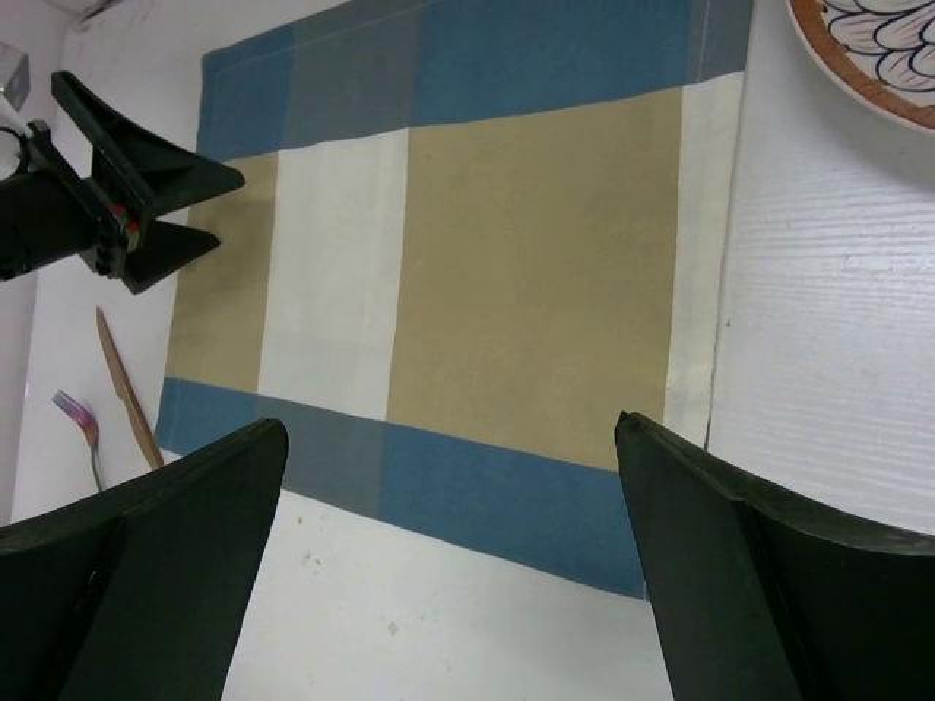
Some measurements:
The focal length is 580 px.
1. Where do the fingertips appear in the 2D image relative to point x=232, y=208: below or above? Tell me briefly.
The fingertips appear below point x=232, y=208 in the 2D image.
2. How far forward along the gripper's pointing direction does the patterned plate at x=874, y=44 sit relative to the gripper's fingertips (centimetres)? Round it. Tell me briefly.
Roughly 16 centimeters ahead of the tips.
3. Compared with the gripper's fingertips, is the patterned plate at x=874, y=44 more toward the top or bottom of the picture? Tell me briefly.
The patterned plate at x=874, y=44 is closer to the top edge than the gripper's fingertips.
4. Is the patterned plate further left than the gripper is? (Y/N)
N
